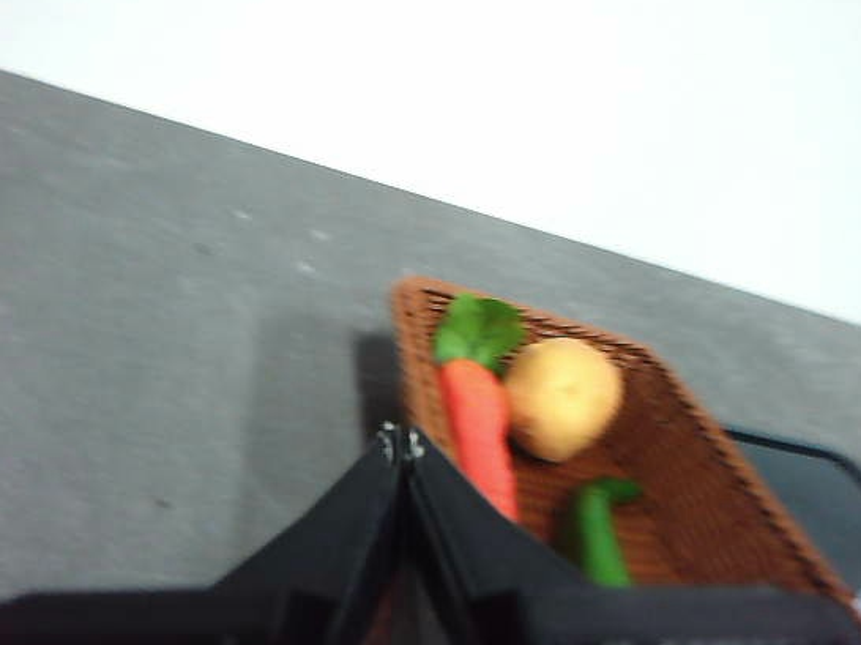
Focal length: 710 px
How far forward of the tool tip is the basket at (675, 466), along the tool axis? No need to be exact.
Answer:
Around 26 cm.
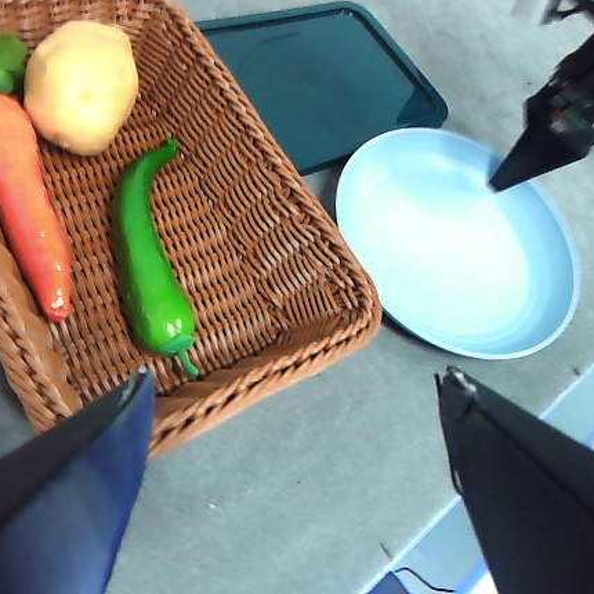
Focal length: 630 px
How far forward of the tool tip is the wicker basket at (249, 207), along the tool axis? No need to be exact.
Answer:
Around 28 cm.
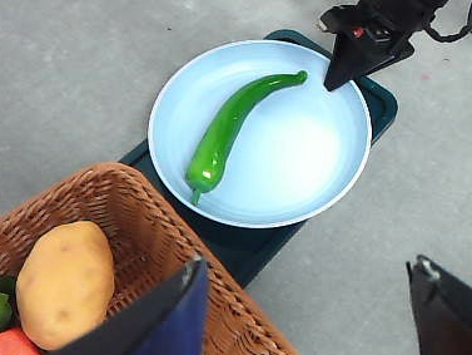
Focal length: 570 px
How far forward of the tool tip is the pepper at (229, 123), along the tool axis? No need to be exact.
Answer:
Around 39 cm.
